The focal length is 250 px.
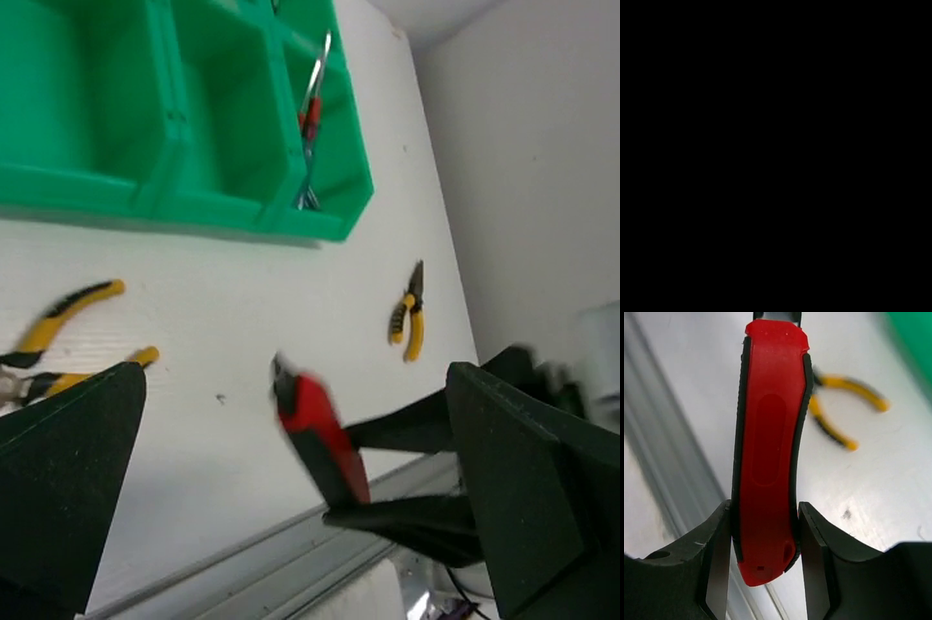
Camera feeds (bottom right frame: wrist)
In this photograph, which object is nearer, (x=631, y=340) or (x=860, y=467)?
(x=860, y=467)

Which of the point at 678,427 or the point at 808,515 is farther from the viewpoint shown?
the point at 678,427

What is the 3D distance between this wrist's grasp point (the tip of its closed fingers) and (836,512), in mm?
158

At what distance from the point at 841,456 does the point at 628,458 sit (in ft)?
0.86

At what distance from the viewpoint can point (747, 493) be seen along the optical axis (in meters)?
0.12

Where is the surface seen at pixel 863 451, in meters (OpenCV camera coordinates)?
(0.096, -0.017, 0.286)

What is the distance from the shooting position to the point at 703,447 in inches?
12.03

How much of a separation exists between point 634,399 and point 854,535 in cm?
33.0

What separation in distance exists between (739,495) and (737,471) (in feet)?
0.04

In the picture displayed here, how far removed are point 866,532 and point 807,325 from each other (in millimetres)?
249

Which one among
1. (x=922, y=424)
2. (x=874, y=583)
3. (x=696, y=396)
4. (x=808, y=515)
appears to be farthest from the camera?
(x=696, y=396)

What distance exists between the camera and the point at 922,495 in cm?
27.7

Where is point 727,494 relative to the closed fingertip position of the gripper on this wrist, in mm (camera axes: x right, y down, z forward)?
(-53, 10, 152)

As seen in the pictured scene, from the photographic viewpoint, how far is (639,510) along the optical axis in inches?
11.96

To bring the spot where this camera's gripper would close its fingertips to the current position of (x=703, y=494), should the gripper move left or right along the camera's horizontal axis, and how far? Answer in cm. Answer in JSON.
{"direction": "left", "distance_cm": 8.6}

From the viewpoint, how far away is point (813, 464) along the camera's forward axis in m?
0.29

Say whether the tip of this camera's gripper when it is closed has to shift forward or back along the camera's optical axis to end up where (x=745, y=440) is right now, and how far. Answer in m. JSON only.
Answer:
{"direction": "back", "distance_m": 0.032}

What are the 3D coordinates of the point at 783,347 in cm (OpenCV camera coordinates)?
(0.2, -5.0, 10.6)

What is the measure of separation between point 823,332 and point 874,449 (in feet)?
0.49

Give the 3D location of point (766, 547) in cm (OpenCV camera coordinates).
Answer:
(-0.6, 4.4, 13.5)

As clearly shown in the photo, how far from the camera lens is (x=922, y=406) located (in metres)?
0.28

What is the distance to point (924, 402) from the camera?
282mm

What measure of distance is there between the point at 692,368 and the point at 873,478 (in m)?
0.26

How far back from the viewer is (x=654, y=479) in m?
0.32

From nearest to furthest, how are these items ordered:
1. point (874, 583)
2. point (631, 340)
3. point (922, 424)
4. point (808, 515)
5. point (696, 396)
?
1. point (874, 583)
2. point (808, 515)
3. point (922, 424)
4. point (696, 396)
5. point (631, 340)

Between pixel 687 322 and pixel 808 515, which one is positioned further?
pixel 687 322

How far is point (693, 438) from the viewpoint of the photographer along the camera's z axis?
0.31 meters
